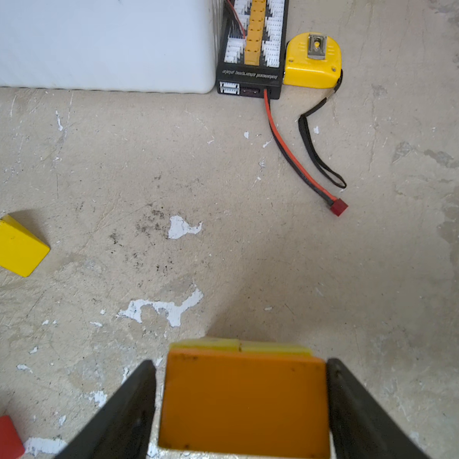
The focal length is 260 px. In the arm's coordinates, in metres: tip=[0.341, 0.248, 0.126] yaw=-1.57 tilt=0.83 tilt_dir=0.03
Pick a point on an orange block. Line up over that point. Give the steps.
Orange block: at (244, 402)
Spot straight below the gripper: (236, 374)
Gap right in the picture ≈ 0.003 m
Gap up in the picture ≈ -0.008 m
Picture right, in the arm's axes = (cos(yaw), sin(yaw)) = (cos(-1.57), sin(-1.57)) = (0.001, -1.000)
Picture up, in the arm's axes = (-sin(yaw), cos(yaw)) = (1.000, 0.001)
Move = gap right * picture right + gap up * picture up = 0.003 * (0.001, -1.000) + (-0.008) * (1.000, 0.001) = (-0.008, -0.003) m
New position = tip + move = (0.341, 0.248) + (-0.008, -0.003) = (0.333, 0.245) m
Distance to move = sqrt((-0.008)^2 + (-0.003)^2) = 0.009 m
Lined up before moving (within 0.02 m)? 0.009 < 0.02, so yes
